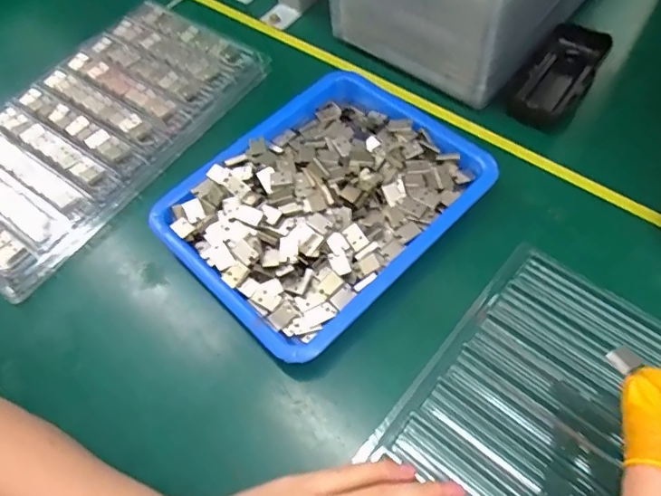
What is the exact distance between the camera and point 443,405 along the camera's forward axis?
0.320 meters

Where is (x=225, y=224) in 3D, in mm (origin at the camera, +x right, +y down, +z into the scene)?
(-74, -16, 366)

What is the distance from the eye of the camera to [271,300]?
34.7 cm

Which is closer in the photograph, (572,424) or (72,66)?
(572,424)

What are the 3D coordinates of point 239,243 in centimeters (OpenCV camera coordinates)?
(-6.2, -0.3, 35.3)

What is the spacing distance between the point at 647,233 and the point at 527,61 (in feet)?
0.576

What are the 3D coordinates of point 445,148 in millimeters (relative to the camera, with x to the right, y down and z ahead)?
(90, -77, 400)

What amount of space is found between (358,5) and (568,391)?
35.8cm

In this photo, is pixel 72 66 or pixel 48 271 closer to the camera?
pixel 48 271

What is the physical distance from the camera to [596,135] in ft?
1.450

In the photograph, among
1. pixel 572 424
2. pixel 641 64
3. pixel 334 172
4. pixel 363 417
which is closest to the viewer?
pixel 572 424

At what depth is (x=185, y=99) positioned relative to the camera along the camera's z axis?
453 millimetres

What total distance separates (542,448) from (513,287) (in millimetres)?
102

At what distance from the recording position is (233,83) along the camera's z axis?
468 mm

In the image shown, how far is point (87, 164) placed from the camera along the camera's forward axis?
422 mm

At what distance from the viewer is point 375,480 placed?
0.931 feet

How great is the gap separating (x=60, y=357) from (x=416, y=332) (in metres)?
0.250

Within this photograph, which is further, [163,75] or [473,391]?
[163,75]

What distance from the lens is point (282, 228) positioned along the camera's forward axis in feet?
1.181

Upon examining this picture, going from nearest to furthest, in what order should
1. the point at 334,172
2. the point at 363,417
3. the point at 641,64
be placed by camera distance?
the point at 363,417 → the point at 334,172 → the point at 641,64

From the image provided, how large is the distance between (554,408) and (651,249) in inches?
5.67

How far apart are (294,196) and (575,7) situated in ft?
1.078

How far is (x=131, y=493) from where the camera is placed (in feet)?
0.894
